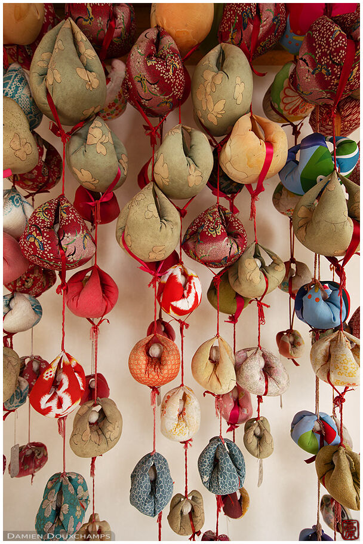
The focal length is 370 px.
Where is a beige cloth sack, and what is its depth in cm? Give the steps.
Pixel: (327, 216)
Edge pixels: (315, 252), (341, 174)
Size in pixels = √((341 − 315)² + (252 − 174)²) = 82 px
Real size ≈ 7.0 cm
Depth = focal length × real size / size in pixels = 370 × 7.0 / 82 = 31.6 cm
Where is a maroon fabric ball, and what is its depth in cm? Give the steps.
Pixel: (154, 73)
Edge pixels: (153, 116), (154, 28)
Size in pixels = √((154 − 153)² + (116 − 28)²) = 88 px
Real size ≈ 7.8 cm
Depth = focal length × real size / size in pixels = 370 × 7.8 / 88 = 32.8 cm
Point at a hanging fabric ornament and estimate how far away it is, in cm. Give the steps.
Pixel: (68, 75)
Edge pixels: (58, 24), (75, 123)
Size in pixels = √((75 − 58)² + (123 − 24)²) = 100 px
Real size ≈ 8.7 cm
Depth = focal length × real size / size in pixels = 370 × 8.7 / 100 = 32.2 cm
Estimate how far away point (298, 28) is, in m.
0.36
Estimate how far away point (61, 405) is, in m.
0.33
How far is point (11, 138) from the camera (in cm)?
32.5
